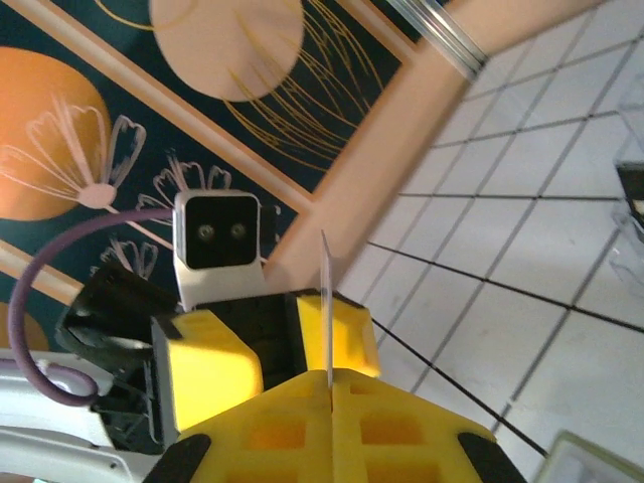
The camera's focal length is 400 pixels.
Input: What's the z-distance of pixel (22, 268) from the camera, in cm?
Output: 63.0
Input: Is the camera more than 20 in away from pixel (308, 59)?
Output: Yes.
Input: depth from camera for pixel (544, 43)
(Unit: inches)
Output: 22.3
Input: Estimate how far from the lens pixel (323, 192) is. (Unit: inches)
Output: 29.2
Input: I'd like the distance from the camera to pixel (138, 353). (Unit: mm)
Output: 256
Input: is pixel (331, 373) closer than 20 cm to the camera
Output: Yes.
